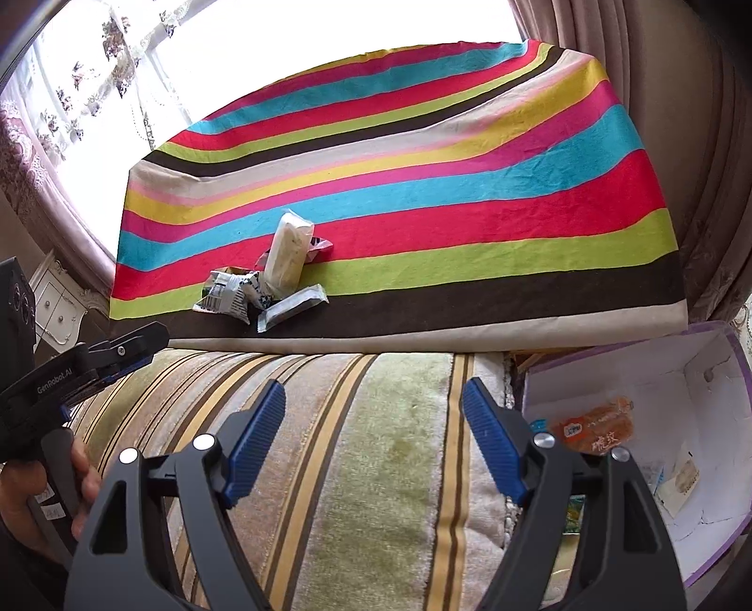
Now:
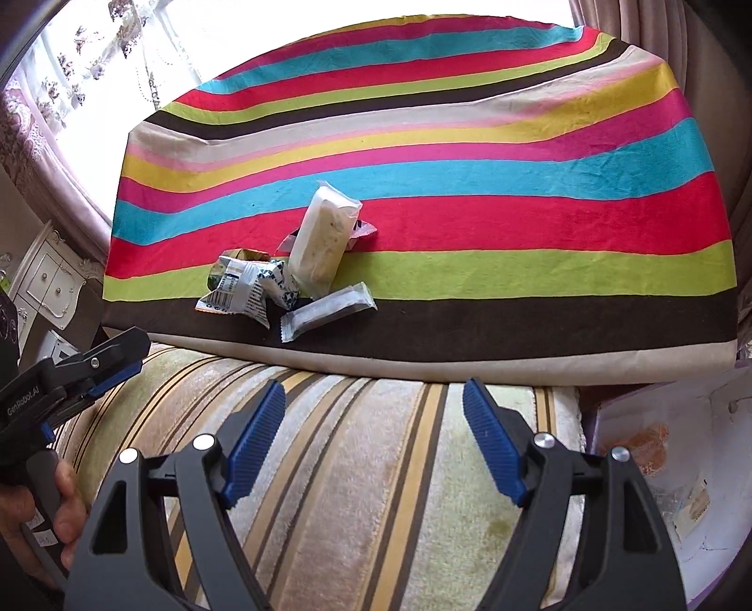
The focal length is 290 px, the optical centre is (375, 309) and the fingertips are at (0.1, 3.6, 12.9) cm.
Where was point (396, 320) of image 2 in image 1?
[343, 309]
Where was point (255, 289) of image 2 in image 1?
[238, 294]
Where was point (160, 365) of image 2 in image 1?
[164, 358]
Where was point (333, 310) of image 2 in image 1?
[294, 305]
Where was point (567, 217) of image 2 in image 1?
[494, 216]
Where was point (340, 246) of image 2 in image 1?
[300, 257]
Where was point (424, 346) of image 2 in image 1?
[363, 326]
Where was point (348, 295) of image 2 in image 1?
[306, 293]
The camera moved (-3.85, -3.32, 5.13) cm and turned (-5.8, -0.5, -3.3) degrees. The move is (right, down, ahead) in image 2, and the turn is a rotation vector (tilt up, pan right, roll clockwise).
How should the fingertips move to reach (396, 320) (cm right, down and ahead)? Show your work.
Match in image 1: (343, 309)
Lens distortion: small
Corrected for the turn = (343, 309) rotated by (5.8, 0.5, 3.3) degrees = (346, 278)
Shift in x = 346 - 396 = -50 px
Pixels from centre = 346 - 375 = -29 px
Depth = (focal length · move right - pixels from centre · move ahead) / shift = (290 · (-3.85) - (-29) · 5.13) / (-50) = (-1116.5 - (-148.77)) / (-50) = -967.73 / (-50) = 19.4 cm
Right of the camera = (x - centre x) · depth / focal length = (396 - 375) · 19.4 / 290 = 1.4 cm
Down from the camera = (y - centre y) · depth / focal length = (320 - 309) · 19.4 / 290 = 0.7 cm
From the fingertips = (right, down, depth) - fingertips = (1.4, 0.7, 19.4) - (0.1, 3.6, 12.9) = (1.3, -2.9, 6.5) cm
Would the fingertips close on that exact spot? no
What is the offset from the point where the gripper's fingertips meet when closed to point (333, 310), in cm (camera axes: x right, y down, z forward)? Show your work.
Match in image 1: (294, 305)
Lens distortion: small
Corrected for the turn = (294, 305) rotated by (5.8, 0.5, 3.3) degrees = (297, 271)
Shift in y = 271 - 310 = -39 px
Pixels from centre = 271 - 309 = -38 px
Depth = (focal length · move down - pixels from centre · move ahead) / shift = (290 · (-3.32) - (-38) · 5.13) / (-39) = (-962.8 - (-194.94)) / (-39) = -767.86 / (-39) = 19.7 cm
Right of the camera = (x - centre x) · depth / focal length = (333 - 375) · 19.7 / 290 = -2.9 cm
Down from the camera = (y - centre y) · depth / focal length = (310 - 309) · 19.7 / 290 = 0.1 cm
From the fingertips = (right, down, depth) - fingertips = (-2.9, 0.1, 19.7) - (0.1, 3.6, 12.9) = (-3.0, -3.5, 6.8) cm
Would the fingertips close on that exact spot? no
